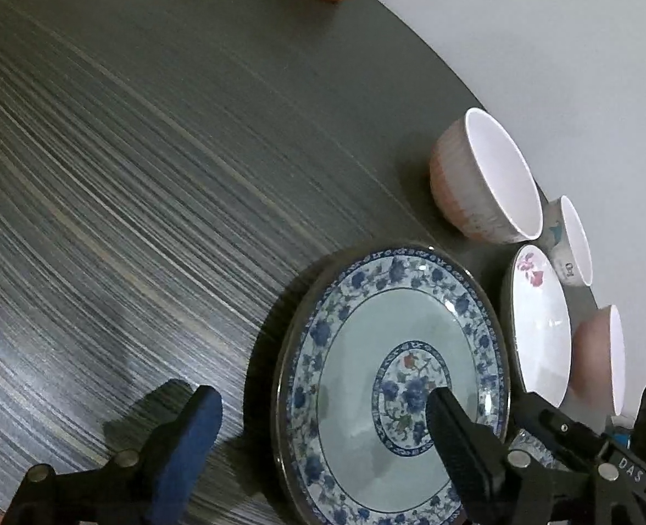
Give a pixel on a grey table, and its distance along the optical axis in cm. (109, 193), 14.6 cm
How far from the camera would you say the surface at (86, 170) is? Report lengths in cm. 14.2 cm
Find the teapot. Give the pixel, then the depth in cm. I don't see any teapot in this image.
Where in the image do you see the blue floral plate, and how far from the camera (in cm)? (395, 396), 19.8 cm
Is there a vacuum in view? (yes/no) no
